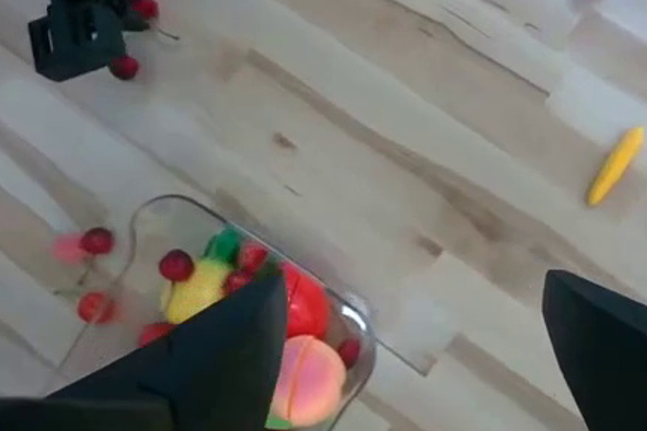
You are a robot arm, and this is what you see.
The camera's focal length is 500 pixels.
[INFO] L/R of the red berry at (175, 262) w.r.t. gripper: Left.
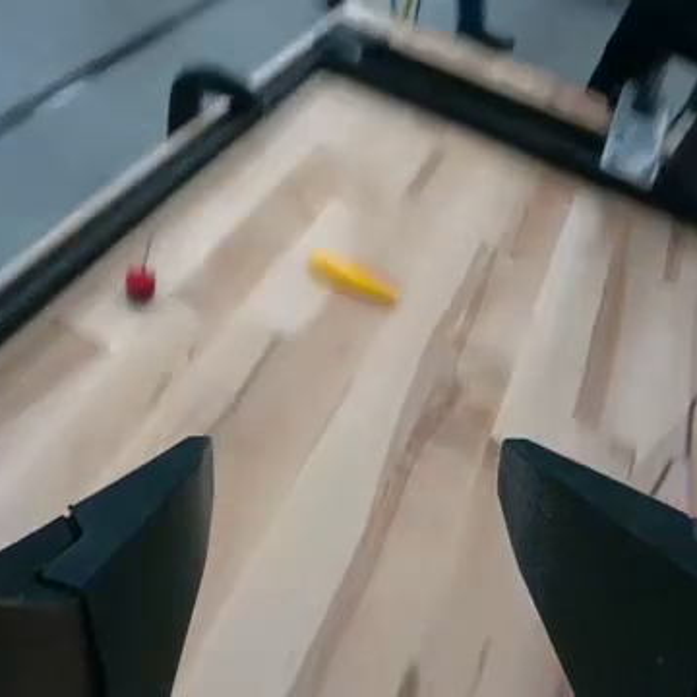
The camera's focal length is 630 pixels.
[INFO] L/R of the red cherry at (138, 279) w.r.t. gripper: Left.
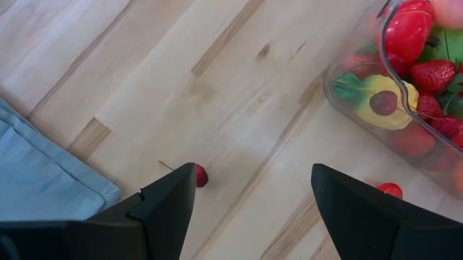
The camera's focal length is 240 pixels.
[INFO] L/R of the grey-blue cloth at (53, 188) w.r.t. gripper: Left.
